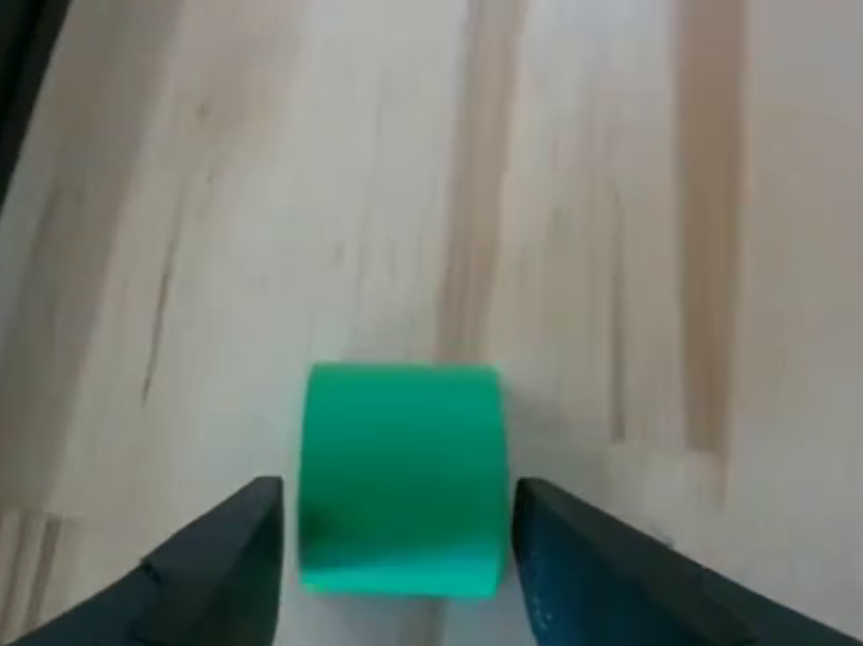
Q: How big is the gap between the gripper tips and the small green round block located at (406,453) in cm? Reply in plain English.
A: From the fingertips, the distance to the small green round block located at (406,453) comes to 1.1 cm.
